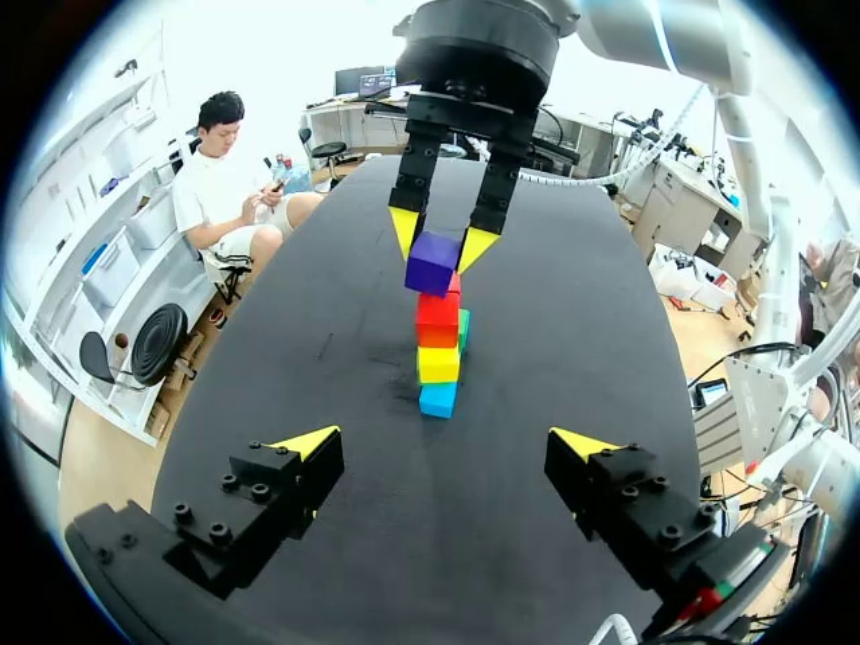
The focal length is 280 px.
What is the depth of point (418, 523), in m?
0.210
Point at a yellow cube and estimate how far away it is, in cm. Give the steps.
Position in the image: (437, 362)
Edge pixels: (418, 365), (458, 365)
Apparent size = 458 - 418 = 40 px
Physical size ~ 3.1 cm
Distance from the camera = focal length * physical size / apparent size = 280 * 3.1 / 40 = 21.7 cm
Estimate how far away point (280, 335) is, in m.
0.326
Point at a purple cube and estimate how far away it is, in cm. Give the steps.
Position in the image: (434, 254)
Edge pixels: (421, 292), (440, 236)
Apparent size = sqrt((440 - 421)**2 + (292 - 236)**2) = 59 px
Physical size ~ 4.1 cm
Distance from the camera = focal length * physical size / apparent size = 280 * 4.1 / 59 = 19.5 cm
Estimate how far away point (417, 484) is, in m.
0.233
